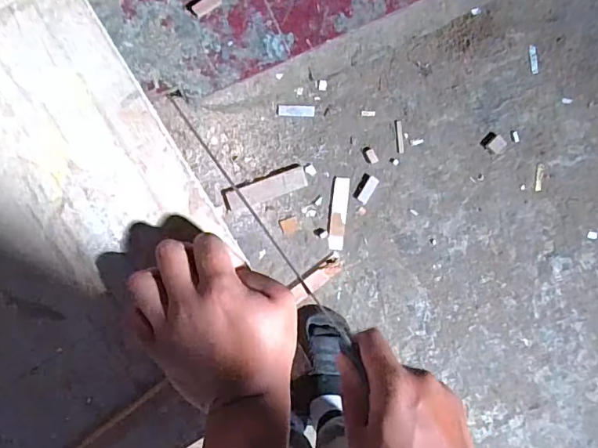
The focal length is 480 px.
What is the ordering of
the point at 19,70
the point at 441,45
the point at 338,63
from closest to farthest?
the point at 19,70 → the point at 338,63 → the point at 441,45

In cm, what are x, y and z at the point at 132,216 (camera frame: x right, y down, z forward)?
(-12.5, -0.6, 36.1)

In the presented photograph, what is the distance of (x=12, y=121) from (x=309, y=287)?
0.25 m

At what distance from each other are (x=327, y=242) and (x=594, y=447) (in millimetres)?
831

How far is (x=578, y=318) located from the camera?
115.4 centimetres

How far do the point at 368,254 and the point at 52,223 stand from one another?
81.9 cm

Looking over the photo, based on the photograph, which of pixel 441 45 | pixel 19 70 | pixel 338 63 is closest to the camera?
pixel 19 70

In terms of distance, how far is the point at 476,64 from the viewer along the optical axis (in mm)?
1097

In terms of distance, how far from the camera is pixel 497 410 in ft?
3.77

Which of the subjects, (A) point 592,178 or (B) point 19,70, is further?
(A) point 592,178

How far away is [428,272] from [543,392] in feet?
1.36

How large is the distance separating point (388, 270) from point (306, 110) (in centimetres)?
40.5

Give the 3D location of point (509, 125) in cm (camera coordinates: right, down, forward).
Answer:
(48.7, -22.7, 111.6)

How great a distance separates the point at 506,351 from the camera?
3.742 ft

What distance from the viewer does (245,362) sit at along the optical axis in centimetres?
31.7

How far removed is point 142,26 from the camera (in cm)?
90.8

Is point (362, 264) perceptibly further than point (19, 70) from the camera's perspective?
Yes

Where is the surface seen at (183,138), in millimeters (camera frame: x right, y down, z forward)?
(-247, -183, 1027)

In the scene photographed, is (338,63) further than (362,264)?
No

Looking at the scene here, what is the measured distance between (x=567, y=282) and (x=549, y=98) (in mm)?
434

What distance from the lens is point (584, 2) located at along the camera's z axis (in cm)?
111.5

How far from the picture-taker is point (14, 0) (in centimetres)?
33.9

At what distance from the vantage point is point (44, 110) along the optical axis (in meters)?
0.35
